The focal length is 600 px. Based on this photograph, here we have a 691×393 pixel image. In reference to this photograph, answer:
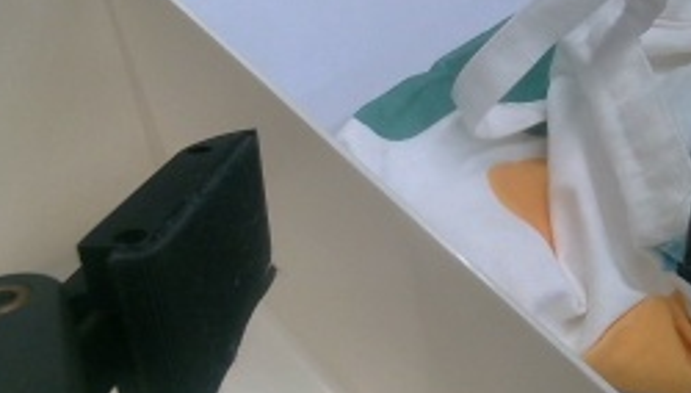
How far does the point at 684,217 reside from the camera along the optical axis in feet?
0.737

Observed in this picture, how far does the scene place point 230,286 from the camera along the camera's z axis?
0.096 metres

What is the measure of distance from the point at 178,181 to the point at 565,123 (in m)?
0.260

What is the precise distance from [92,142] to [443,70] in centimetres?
17.6

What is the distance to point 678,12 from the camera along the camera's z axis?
37.1 centimetres

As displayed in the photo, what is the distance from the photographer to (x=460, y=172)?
292 millimetres

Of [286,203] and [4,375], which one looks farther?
[286,203]

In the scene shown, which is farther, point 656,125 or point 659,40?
point 659,40

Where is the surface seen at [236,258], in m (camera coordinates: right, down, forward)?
(-0.017, 0.010, 0.099)

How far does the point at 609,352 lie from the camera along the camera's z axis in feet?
0.739

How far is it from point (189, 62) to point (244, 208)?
10.9 cm

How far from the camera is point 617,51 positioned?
0.929ft

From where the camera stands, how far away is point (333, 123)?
0.354m

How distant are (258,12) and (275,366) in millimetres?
250

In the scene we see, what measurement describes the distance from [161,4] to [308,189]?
0.070m

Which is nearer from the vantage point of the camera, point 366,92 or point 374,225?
point 374,225

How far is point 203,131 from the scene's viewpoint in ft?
0.719

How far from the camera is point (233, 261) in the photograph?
97 mm

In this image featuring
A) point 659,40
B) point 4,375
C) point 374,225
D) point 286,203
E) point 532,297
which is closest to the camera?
point 4,375

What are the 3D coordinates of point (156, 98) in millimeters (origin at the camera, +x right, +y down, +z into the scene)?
(-70, -37, 243)

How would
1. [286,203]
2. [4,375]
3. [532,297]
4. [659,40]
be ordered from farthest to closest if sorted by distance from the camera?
[659,40] → [532,297] → [286,203] → [4,375]

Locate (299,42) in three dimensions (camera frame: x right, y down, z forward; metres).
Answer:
(-0.027, -0.097, 0.397)

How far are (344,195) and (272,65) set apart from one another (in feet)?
0.789
